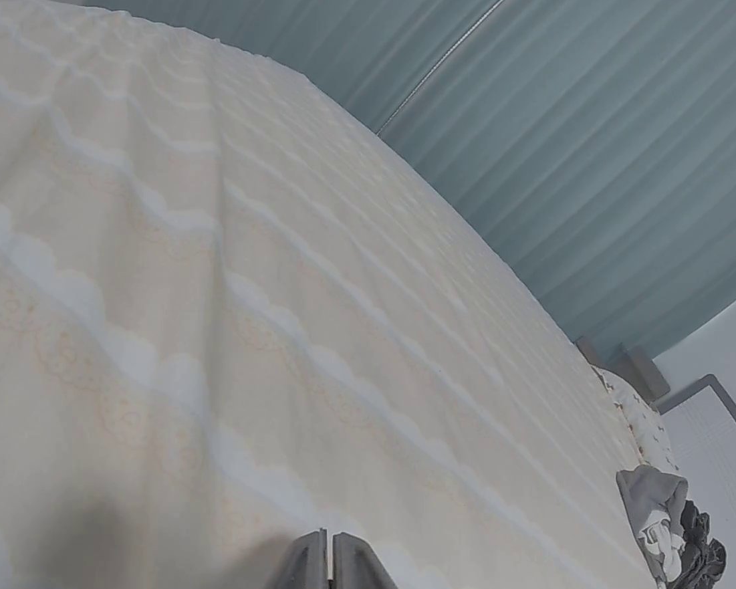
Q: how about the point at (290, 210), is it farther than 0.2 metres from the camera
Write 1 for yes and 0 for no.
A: 1
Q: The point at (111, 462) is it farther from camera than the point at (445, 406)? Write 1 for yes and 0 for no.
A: 0
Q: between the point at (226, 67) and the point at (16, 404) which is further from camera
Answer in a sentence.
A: Of the point at (226, 67) and the point at (16, 404), the more distant from the viewpoint is the point at (226, 67).
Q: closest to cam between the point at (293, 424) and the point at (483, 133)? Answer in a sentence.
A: Between the point at (483, 133) and the point at (293, 424), the nearer to the camera turns out to be the point at (293, 424).
